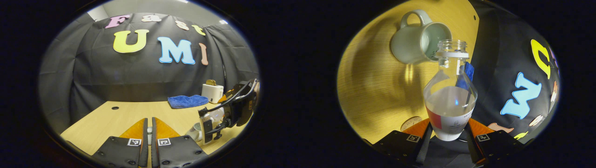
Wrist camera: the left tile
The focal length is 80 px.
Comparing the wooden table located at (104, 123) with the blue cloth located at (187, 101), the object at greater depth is the blue cloth.
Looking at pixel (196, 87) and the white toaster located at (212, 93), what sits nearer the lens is the white toaster located at (212, 93).
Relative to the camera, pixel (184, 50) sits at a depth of 611 millimeters.
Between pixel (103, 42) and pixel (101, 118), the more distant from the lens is pixel (103, 42).
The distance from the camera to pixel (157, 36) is 587 millimeters.
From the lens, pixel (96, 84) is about 579 millimeters away.
